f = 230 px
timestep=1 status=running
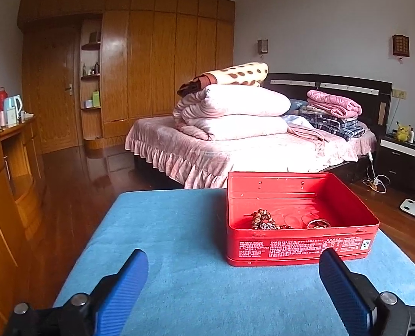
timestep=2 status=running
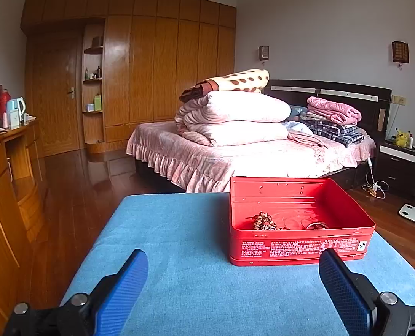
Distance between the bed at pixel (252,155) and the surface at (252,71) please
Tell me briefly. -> Approximately 0.6 m.
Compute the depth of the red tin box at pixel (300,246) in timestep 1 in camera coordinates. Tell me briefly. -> 0.3 m, roughly.
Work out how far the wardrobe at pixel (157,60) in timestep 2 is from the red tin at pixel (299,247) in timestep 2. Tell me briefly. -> Roughly 3.6 m in a straight line.
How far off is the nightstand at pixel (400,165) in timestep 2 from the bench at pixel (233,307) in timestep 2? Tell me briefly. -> It's about 2.2 m.
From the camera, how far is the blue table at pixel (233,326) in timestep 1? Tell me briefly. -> Approximately 0.2 m.
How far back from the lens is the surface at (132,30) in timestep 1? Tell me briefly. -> Approximately 2.9 m.
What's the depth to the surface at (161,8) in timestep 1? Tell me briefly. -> 3.0 m.
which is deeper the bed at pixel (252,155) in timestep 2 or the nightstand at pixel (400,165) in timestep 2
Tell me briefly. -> The nightstand, by depth.
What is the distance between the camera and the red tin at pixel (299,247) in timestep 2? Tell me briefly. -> About 0.3 m.
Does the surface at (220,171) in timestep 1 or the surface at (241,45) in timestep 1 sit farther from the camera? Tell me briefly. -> It's the surface at (241,45) in timestep 1.
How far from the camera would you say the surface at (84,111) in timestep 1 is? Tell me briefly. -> Roughly 3.2 m from the viewpoint.
